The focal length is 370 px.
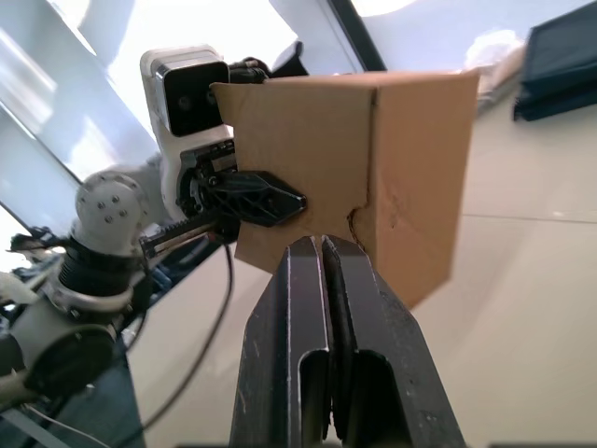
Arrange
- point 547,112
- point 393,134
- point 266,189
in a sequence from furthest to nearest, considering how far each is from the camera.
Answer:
point 547,112 → point 266,189 → point 393,134

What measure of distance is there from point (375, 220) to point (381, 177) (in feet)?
0.061

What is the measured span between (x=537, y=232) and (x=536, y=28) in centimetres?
39.4

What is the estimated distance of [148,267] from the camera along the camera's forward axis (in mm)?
329

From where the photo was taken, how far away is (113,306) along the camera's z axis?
0.989ft

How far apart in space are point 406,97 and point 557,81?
43.9 cm

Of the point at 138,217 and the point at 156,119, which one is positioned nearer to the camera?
the point at 156,119

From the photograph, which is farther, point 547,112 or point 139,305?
point 547,112

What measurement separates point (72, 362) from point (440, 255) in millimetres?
288

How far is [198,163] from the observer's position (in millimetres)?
221

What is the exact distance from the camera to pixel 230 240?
8.97 inches

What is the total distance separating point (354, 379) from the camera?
0.061 meters

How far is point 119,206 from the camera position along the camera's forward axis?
0.901ft

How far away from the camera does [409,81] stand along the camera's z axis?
114 mm

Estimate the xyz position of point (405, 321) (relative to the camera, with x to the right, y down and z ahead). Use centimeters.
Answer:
(1.9, 1.8, 6.5)

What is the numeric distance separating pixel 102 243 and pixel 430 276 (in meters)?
0.243

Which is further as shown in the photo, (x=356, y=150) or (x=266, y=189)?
(x=266, y=189)

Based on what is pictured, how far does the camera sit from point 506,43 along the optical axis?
0.637m

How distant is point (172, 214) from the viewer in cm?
23.7

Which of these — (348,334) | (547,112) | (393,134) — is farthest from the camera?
(547,112)

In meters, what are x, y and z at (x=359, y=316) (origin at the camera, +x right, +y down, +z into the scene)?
(0.011, 0.017, 0.064)

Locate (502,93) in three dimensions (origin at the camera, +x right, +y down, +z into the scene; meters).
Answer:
(0.315, -0.194, 0.558)
